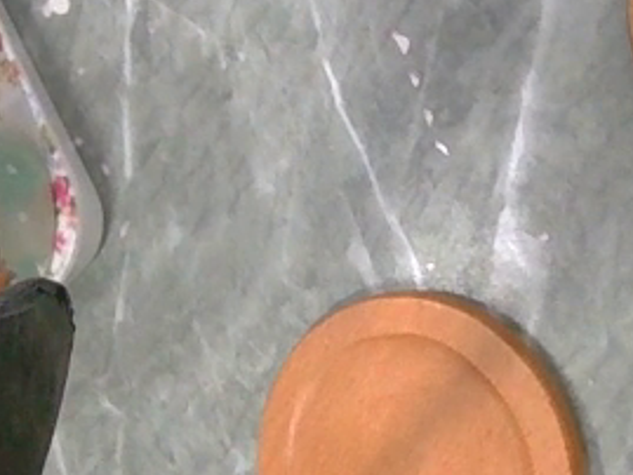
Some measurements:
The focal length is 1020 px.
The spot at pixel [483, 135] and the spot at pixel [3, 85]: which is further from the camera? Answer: spot at pixel [3, 85]
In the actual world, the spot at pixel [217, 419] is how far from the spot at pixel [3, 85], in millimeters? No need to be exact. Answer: 140
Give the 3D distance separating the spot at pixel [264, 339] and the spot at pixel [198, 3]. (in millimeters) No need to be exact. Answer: 101
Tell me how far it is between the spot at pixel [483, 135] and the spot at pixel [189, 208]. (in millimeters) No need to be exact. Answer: 97
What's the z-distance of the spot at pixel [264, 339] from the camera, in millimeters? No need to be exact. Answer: 283
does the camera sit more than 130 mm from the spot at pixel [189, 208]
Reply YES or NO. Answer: YES
